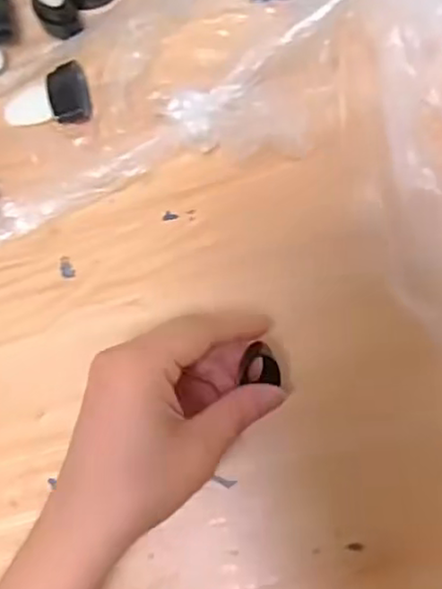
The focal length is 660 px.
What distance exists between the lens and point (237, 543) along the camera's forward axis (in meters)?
0.33

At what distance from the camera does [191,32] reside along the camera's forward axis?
15.30 inches

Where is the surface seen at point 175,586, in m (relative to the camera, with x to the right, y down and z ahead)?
(-0.023, 0.148, 0.328)

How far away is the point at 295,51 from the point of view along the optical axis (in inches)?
13.10

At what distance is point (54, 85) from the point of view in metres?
0.38

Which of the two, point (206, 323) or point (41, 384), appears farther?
point (41, 384)

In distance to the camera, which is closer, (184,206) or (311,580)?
(311,580)

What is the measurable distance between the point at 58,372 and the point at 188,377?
0.251ft

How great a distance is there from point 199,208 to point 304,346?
98mm

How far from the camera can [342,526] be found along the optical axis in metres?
0.32

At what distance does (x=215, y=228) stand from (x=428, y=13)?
0.15 meters

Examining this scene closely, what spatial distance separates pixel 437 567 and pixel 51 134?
31.2cm

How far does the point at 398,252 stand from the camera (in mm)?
334

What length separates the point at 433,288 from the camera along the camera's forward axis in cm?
32.7

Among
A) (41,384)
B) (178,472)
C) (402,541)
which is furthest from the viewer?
(41,384)

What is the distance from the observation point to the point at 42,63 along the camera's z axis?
0.39 metres

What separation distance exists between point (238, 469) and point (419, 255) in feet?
0.46

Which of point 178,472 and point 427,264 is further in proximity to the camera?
point 427,264

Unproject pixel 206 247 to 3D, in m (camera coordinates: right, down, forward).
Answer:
(-0.008, -0.025, 0.364)

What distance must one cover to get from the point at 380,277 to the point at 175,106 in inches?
5.37

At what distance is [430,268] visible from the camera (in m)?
0.33

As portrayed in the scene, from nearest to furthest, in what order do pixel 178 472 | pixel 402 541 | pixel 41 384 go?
1. pixel 178 472
2. pixel 402 541
3. pixel 41 384

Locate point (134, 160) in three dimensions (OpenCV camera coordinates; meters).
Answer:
(-0.046, -0.072, 0.358)
